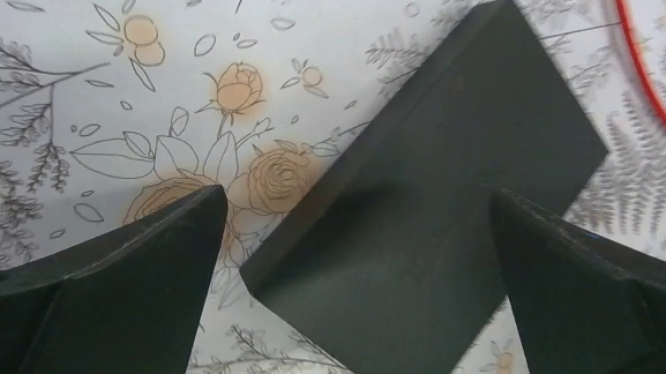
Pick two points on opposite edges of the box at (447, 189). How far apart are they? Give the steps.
Real size ≈ 15.6 cm
Edge pixels: (324, 348), (550, 58)
Size in the image = √((550 − 324)² + (348 − 58)²) = 368 px
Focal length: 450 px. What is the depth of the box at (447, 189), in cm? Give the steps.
Distance from the camera = focal length × real size / size in the image = 450 × 15.6 / 368 = 19.1 cm
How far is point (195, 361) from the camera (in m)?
0.175
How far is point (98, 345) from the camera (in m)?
0.080
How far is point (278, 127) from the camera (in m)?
0.179
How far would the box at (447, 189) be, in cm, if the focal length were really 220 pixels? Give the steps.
Distance from the camera = focal length × real size / size in the image = 220 × 15.6 / 368 = 9.3 cm
